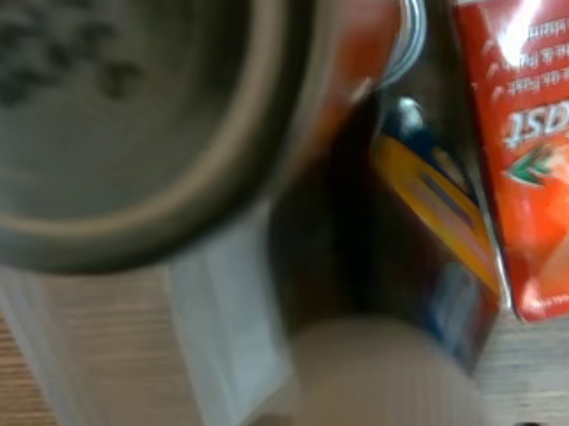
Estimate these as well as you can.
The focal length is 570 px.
1. Please report the distance between the lens and the spot at (546, 291). Roughly is fine.
13 centimetres
2. distance camera the spot at (83, 407)
Roughly is fine.
22 centimetres
3. Between the spot at (360, 171) and the spot at (546, 291), what's the distance? Roughly is fine.
6 centimetres
4. What distance separates the spot at (490, 51) from the camera? Roughly is fine.
12 centimetres
